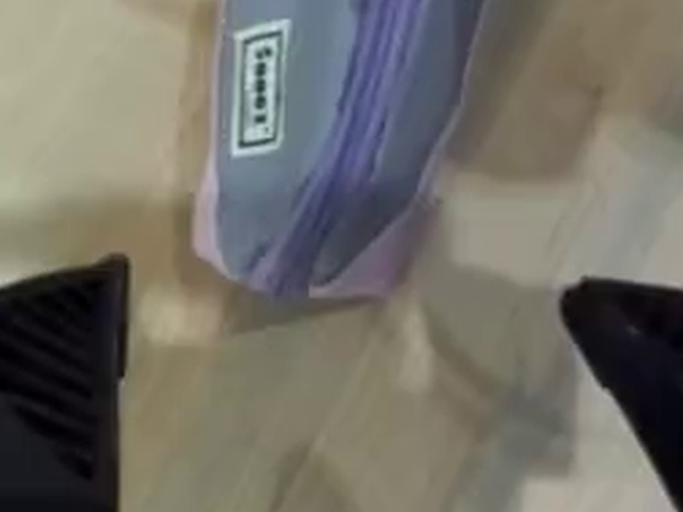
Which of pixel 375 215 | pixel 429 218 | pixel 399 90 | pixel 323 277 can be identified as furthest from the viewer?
pixel 429 218

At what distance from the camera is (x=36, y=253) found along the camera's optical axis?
1.094 ft

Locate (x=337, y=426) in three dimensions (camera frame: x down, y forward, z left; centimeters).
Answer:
(5.8, 34.5, 0.2)

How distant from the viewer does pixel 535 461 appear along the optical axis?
0.36 metres

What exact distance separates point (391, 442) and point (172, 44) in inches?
6.23

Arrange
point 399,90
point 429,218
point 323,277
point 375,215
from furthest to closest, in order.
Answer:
point 429,218, point 323,277, point 375,215, point 399,90

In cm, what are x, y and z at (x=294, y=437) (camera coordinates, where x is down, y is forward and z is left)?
(6.2, 34.3, 1.7)

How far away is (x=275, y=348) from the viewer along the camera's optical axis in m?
0.34

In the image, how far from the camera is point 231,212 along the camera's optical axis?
295 mm

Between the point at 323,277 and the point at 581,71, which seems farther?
the point at 581,71

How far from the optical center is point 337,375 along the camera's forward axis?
1.139 ft

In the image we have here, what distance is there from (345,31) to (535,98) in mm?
114

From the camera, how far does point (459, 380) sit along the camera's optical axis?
0.35 metres

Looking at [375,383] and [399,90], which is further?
[375,383]

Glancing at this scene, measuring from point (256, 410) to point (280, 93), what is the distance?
11.4cm

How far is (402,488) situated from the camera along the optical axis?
0.35 meters

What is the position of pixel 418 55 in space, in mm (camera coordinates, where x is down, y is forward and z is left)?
(-54, 273, -20)

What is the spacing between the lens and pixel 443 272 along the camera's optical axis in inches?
14.03

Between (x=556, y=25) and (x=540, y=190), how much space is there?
60 millimetres

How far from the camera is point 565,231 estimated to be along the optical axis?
0.36m

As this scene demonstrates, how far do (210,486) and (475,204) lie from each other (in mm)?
134

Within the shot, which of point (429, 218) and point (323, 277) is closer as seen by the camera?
point (323, 277)

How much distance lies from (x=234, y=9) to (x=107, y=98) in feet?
0.21
